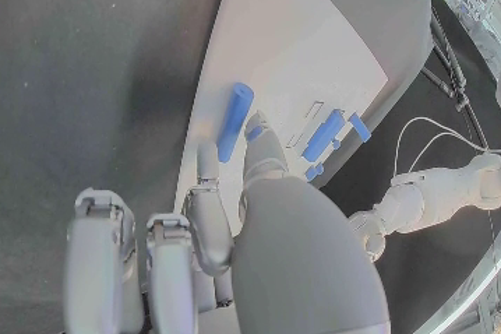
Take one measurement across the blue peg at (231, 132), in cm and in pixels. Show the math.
True size ≈ 5.1 cm
Edges: (223, 162), (245, 85)
Apparent size = sqrt((245 - 223)^2 + (162 - 85)^2) = 80 px
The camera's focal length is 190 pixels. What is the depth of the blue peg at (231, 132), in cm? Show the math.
Distance from the camera = focal length * true size / apparent size = 190 * 5.1 / 80 = 12.1 cm
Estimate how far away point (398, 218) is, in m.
0.33
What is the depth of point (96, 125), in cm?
7.6
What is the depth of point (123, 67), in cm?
6.7
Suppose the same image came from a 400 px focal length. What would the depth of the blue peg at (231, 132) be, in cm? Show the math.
Distance from the camera = focal length * true size / apparent size = 400 * 5.1 / 80 = 25.5 cm
